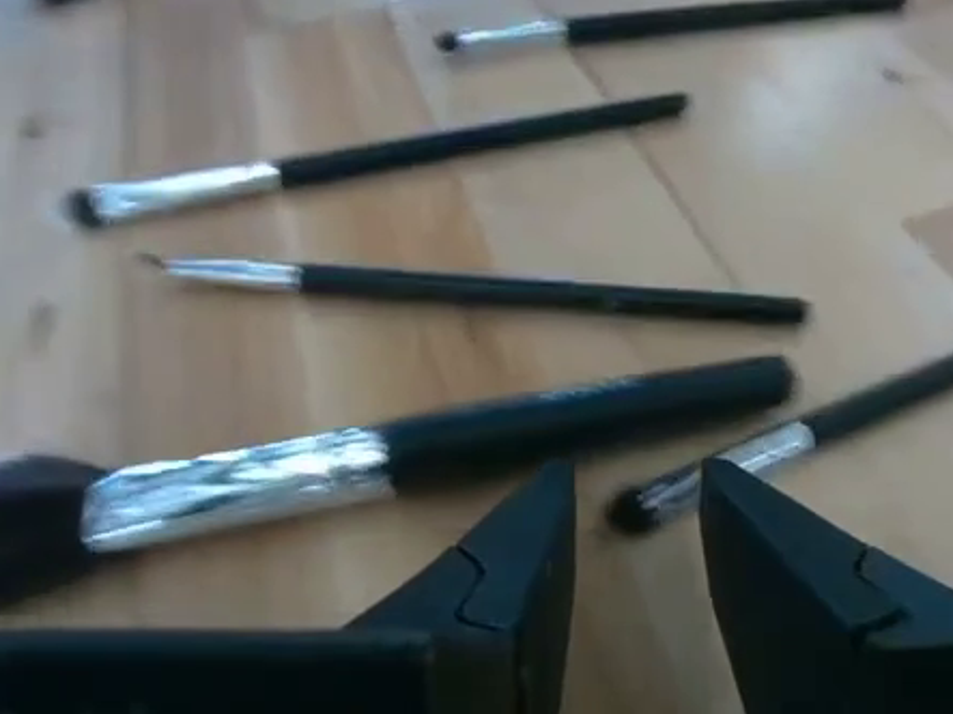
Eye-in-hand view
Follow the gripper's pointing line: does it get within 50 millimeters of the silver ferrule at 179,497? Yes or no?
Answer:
No
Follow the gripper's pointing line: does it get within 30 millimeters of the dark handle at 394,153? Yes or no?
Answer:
No
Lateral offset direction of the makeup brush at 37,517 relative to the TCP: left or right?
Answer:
Left
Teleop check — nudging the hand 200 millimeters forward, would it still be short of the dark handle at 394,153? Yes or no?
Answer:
No
